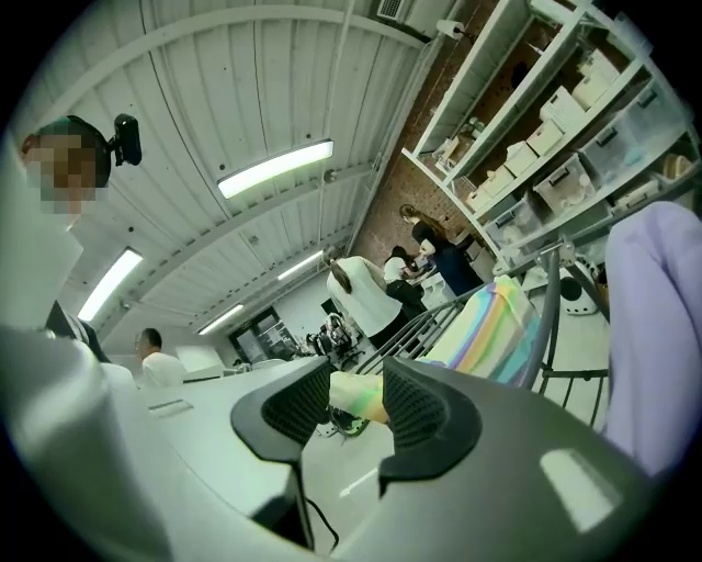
Query: Is the surface at 397,273 located more distant from the camera compared to the surface at 206,305?
Result: No.
Query: Does the surface at 222,294 appear closer to the camera than the surface at 274,211 in this picture?
Result: No.
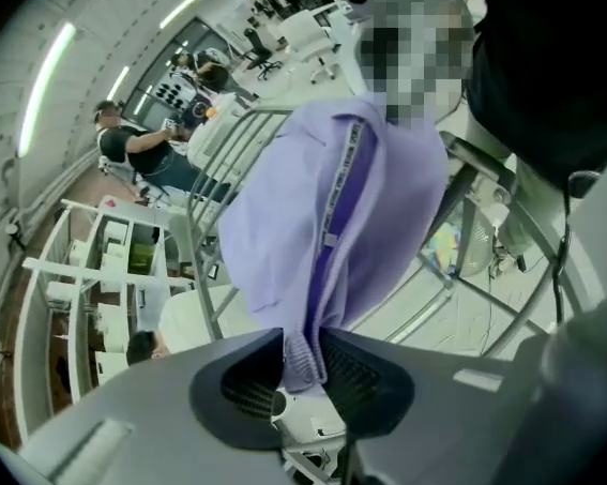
Query: Is the surface at 207,321 located more distant from the camera compared to the surface at 361,324?
Result: No.
Query: Does the surface at 171,272 appear closer to the camera than the surface at 400,334 in this picture?
Result: No.
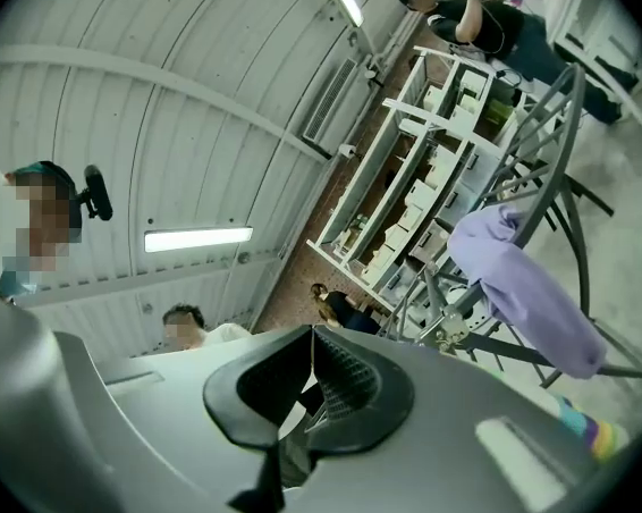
Query: Is the surface at 439,191 located more distant from the camera compared to the surface at 237,195?
Result: No.
Query: Does the surface at 209,294 appear closer to the camera than the surface at 290,85 in this picture?
Result: No.
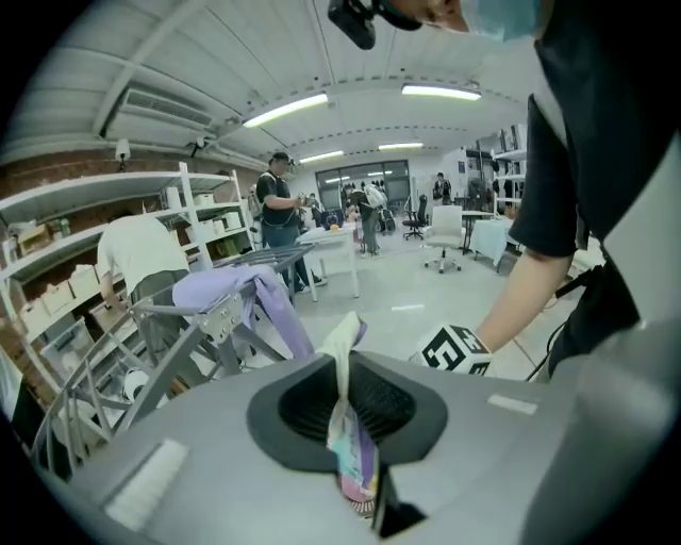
Query: Is the surface at 264,284 located more distant from the camera compared to the surface at 267,137?
Result: No.
Query: Does the surface at 349,285 appear closer to the camera than the surface at 400,354 in this picture?
Result: No.
